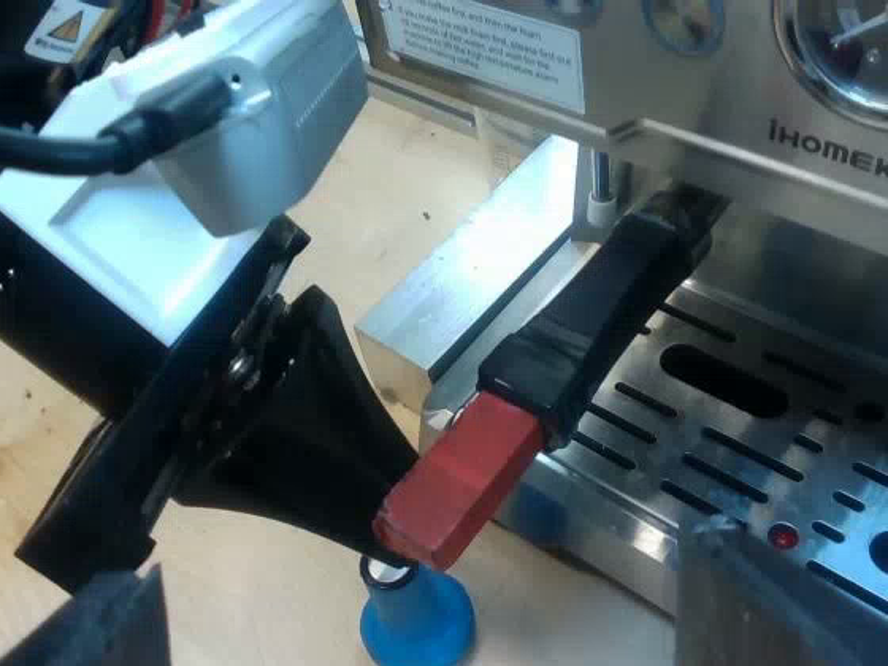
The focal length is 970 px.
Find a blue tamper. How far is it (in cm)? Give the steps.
Position in the image: (417, 622)
Edges: (360, 620), (476, 624)
Apparent size = √((476 - 360)² + (624 - 620)²) = 116 px
Physical size ≈ 5.1 cm
Depth = focal length · physical size / apparent size = 970 · 5.1 / 116 = 42.6 cm
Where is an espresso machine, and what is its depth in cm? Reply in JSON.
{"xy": [809, 145], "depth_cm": 21.7}
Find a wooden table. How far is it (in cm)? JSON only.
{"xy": [2, 460], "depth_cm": 54.6}
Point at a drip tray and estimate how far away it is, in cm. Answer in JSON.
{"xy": [761, 428], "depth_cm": 39.8}
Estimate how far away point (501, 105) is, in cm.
27.7
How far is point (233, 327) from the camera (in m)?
0.23
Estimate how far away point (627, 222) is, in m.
0.29
